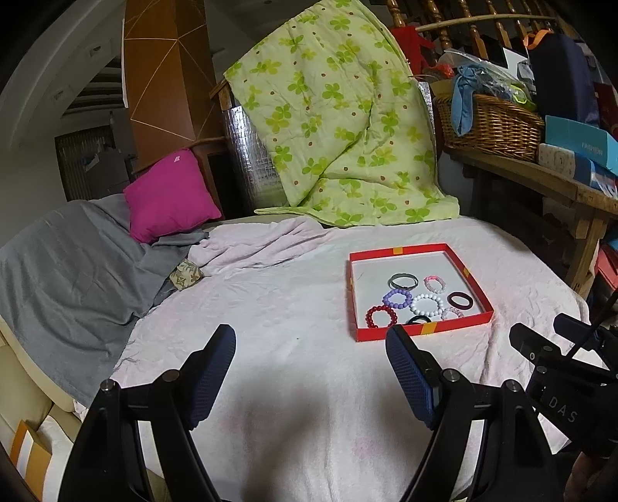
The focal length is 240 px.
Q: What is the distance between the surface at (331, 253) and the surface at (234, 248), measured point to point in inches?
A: 12.4 in
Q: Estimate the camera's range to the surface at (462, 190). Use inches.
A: 40.2 in
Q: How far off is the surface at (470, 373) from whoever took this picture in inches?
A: 10.7 in
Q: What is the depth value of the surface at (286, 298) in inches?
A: 21.1 in
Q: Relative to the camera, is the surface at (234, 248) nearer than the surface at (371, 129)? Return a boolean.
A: True
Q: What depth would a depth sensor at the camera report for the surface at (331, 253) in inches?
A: 26.7 in
